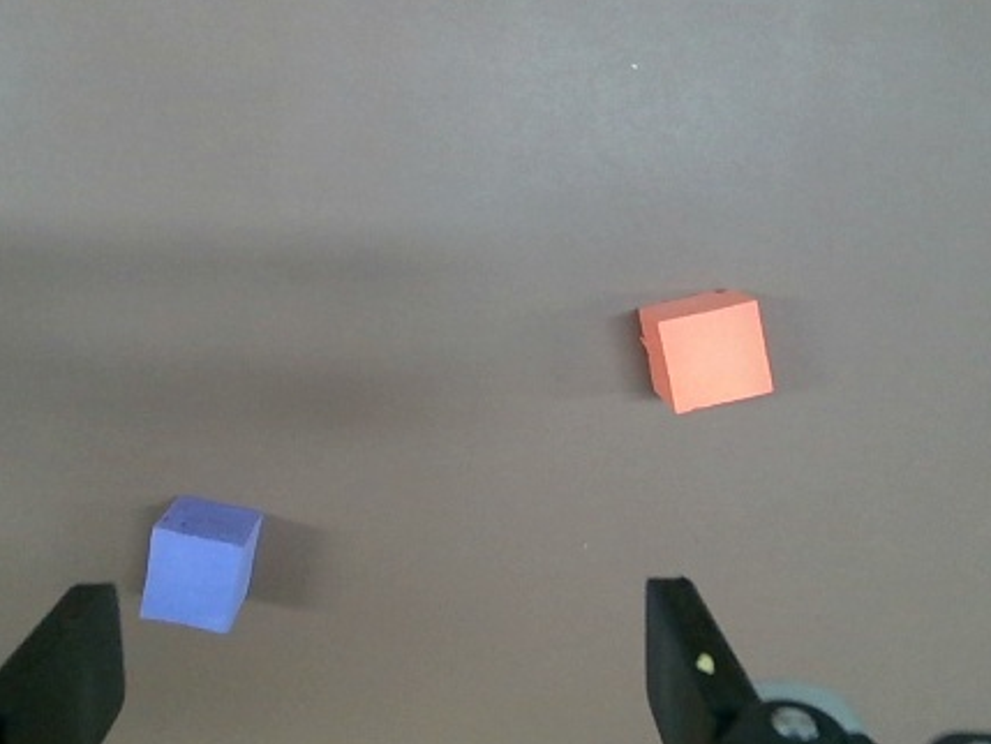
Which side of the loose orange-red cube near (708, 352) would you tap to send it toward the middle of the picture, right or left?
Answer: right
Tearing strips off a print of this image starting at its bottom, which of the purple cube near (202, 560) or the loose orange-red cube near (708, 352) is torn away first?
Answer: the purple cube
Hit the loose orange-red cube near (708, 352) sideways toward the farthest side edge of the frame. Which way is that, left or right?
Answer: left
